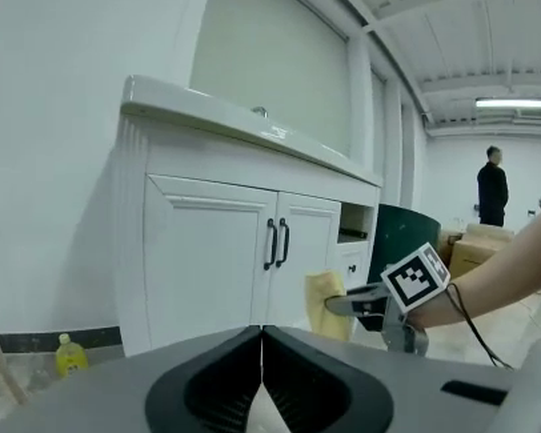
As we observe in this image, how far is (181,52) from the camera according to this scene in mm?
709

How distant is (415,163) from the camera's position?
9.589ft

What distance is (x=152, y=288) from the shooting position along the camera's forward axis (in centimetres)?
30.6

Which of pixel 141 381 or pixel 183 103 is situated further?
pixel 183 103

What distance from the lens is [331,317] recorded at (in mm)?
340

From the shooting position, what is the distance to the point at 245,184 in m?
0.415

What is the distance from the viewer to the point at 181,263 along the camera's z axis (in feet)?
1.122

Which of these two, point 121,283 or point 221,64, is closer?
point 121,283

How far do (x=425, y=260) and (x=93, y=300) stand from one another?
0.991 m

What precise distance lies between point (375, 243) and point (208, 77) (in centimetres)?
135.8

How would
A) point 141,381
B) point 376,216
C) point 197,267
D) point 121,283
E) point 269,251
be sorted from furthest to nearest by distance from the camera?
1. point 376,216
2. point 269,251
3. point 197,267
4. point 121,283
5. point 141,381

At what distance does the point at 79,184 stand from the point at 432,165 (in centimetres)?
514.6

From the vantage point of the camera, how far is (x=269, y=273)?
19.16 inches

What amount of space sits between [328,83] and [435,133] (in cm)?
359.8

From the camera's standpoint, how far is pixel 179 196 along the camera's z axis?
327mm

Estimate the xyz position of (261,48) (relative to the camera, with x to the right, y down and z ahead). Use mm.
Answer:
(-44, -1118, 1126)

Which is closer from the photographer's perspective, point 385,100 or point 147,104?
point 147,104

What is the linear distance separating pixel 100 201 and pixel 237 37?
1.207m

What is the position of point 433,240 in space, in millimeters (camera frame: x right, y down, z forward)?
(1000, 137, 1050)

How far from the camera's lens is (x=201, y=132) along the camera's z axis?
341 millimetres

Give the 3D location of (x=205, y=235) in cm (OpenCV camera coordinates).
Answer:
(-12.3, 3.5, 37.1)

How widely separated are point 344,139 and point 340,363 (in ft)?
6.592

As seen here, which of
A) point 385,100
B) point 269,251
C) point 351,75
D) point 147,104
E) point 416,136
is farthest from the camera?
point 416,136
